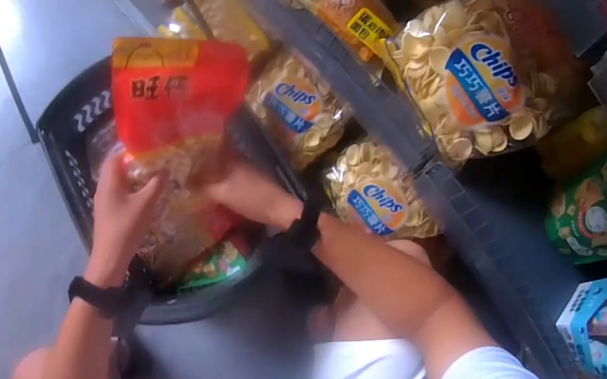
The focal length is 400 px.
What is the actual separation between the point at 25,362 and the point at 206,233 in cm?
44.2

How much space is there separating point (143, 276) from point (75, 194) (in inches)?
8.80

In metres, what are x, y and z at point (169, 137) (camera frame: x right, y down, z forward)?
(-0.154, -0.061, 0.436)

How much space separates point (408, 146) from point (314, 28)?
229mm

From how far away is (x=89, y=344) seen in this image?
1.133 ft

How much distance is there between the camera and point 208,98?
44.3 cm

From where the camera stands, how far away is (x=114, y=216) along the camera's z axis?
1.290ft

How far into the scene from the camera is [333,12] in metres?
0.558

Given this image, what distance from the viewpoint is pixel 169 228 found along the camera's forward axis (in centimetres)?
71.7

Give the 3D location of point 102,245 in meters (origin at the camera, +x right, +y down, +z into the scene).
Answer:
(-0.215, 0.062, 0.384)

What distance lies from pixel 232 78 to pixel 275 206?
0.160 metres

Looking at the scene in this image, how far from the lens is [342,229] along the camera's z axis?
47.1 cm

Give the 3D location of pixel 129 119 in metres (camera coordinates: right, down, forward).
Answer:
(-0.188, -0.078, 0.397)

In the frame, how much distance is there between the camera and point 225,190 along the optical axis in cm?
44.5

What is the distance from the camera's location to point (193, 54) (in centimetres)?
41.2

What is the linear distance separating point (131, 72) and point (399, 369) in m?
0.508

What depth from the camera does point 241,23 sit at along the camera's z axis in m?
0.751
